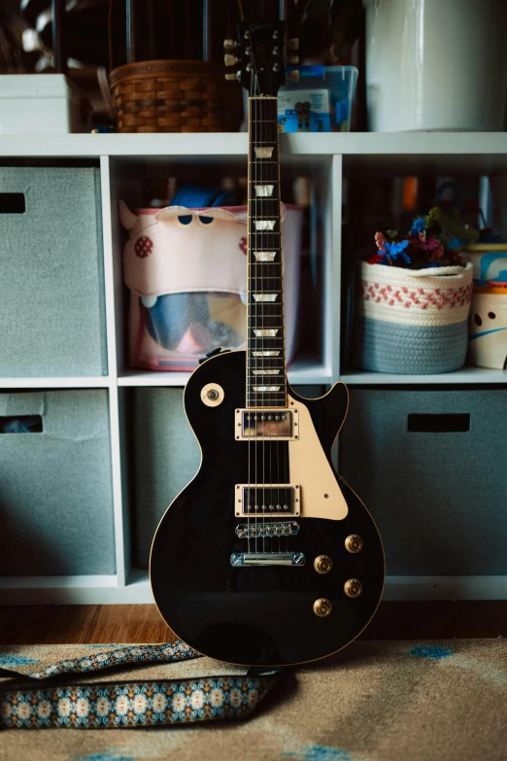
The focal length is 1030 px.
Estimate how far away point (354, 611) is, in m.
1.61
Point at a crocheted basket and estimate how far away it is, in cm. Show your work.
Location: (411, 319)
Opposite edges: (354, 334), (470, 301)
Apparent size = √((470 - 354)² + (334 - 301)²) = 121 px
Actual size ≈ 20.6 cm
Distance from the camera = focal length · actual size / apparent size = 1030 · 20.6 / 121 = 175.4 cm
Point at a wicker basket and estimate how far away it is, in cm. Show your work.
Location: (175, 97)
Opposite edges: (112, 92), (241, 102)
Apparent size = √((241 - 112)² + (102 - 92)²) = 129 px
Actual size ≈ 21.8 cm
Distance from the camera = focal length · actual size / apparent size = 1030 · 21.8 / 129 = 174.1 cm
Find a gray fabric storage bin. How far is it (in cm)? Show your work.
Location: (159, 460)
Opposite edges: (146, 567), (167, 390)
Apparent size = √((167 - 146)² + (567 - 390)²) = 178 px
Actual size ≈ 31.1 cm
Distance from the camera = focal length · actual size / apparent size = 1030 · 31.1 / 178 = 180.0 cm
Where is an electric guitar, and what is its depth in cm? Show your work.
Location: (266, 465)
Opposite edges: (256, 27), (266, 664)
Apparent size = √((266 - 256)² + (664 - 27)²) = 637 px
Actual size ≈ 99.5 cm
Distance from the camera = focal length · actual size / apparent size = 1030 · 99.5 / 637 = 160.9 cm
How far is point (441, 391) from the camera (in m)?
1.78
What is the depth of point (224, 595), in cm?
160.9
